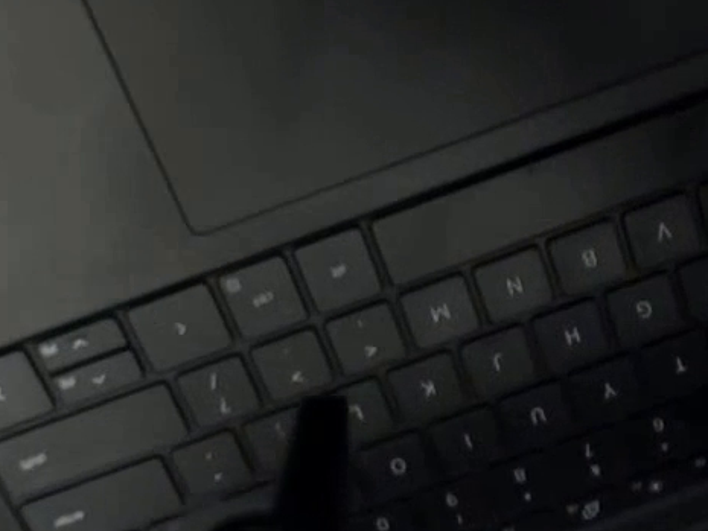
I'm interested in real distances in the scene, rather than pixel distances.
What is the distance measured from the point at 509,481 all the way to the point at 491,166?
0.082 meters

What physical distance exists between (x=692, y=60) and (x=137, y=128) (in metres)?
0.122

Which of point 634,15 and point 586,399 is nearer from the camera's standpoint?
point 634,15

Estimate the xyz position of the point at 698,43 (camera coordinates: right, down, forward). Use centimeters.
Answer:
(7.6, -4.9, 24.4)

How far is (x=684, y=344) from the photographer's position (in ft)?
0.880

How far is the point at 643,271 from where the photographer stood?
263 millimetres

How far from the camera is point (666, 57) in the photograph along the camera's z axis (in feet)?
0.802

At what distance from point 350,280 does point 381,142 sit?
0.033 m

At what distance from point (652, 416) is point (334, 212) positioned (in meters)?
0.096

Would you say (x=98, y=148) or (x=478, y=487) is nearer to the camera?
(x=98, y=148)

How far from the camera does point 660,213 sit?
10.10 inches

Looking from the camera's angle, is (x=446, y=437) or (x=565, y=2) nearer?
(x=565, y=2)

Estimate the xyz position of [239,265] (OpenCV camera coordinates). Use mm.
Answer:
(-26, 0, 258)

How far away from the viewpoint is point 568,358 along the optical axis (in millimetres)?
268

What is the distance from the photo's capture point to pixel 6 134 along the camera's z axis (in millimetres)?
243

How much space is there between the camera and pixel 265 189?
0.250 metres

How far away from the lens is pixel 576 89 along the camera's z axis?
247 mm

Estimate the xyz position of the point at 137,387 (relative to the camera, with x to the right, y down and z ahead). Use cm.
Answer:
(-5.1, 2.9, 26.7)

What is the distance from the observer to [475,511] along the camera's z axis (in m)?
0.281

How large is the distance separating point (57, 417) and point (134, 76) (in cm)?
8.4
